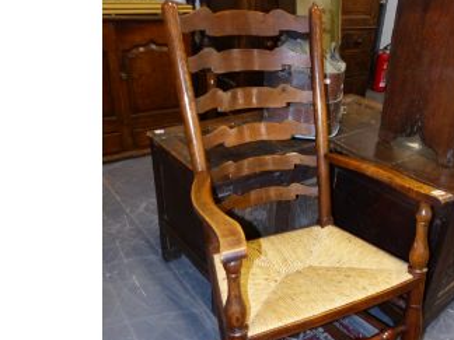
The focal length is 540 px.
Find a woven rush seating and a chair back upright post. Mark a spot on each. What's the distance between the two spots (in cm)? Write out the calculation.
Woven rush seating: pixel (310, 276), depth ≈ 139.6 cm
Chair back upright post: pixel (320, 112), depth ≈ 157.2 cm
Gap across the image ≈ 46.1 cm
Depth gap = 157.2 - 139.6 = 17.6 cm
Distance = √(gap across the image² + depth gap²) = √(46.1² + 17.6²) = 49.3 cm
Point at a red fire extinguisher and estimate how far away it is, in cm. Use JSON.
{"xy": [381, 69], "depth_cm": 435.7}
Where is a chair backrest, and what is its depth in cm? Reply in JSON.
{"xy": [252, 98], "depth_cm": 149.7}
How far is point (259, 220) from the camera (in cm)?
184.6
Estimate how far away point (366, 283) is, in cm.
137.0
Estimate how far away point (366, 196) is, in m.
1.73
